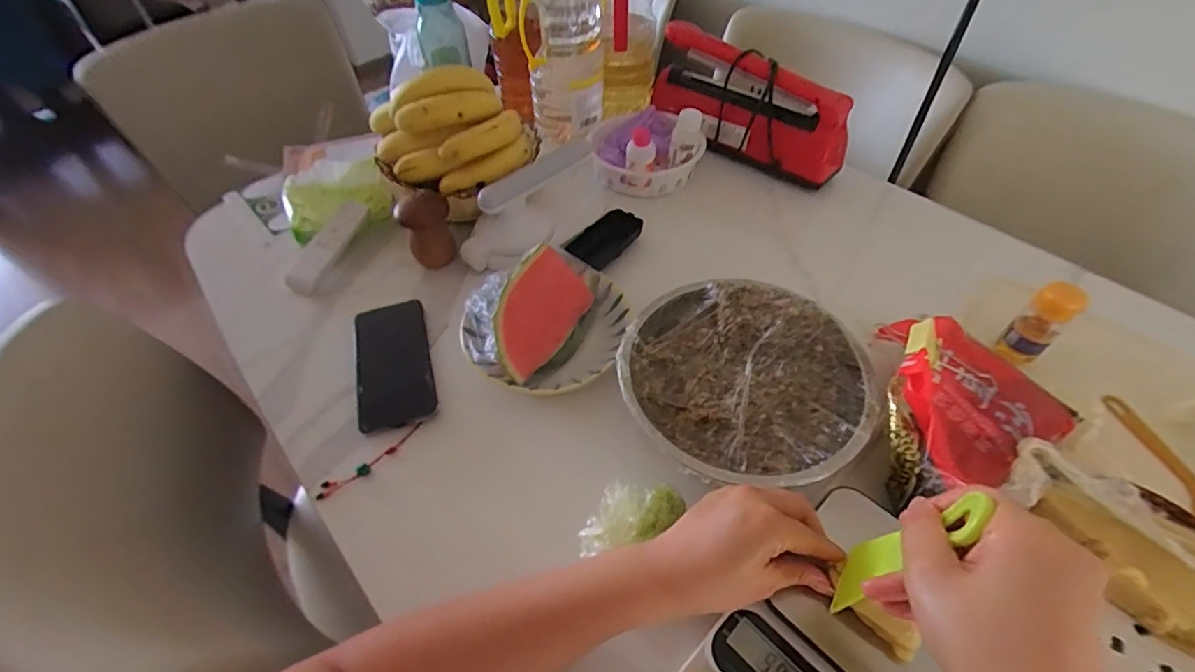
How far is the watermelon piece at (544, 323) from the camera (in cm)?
55.3
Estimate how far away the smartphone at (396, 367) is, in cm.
56.8
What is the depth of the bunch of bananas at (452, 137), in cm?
64.1
